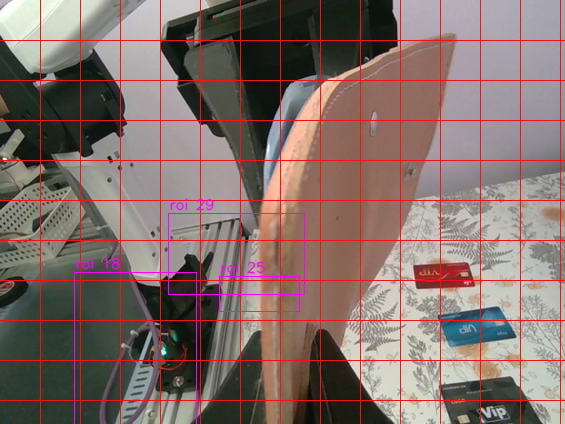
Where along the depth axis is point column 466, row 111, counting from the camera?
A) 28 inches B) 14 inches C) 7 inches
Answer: A)
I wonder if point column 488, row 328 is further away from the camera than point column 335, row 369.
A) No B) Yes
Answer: B)
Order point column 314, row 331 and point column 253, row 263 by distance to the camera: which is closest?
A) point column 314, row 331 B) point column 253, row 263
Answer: A)
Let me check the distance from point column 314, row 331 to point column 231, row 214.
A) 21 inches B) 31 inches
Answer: B)
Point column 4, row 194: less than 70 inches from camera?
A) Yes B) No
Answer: A)
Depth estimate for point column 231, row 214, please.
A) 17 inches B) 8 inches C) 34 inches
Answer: C)
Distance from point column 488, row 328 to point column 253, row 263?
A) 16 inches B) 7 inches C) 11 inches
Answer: A)
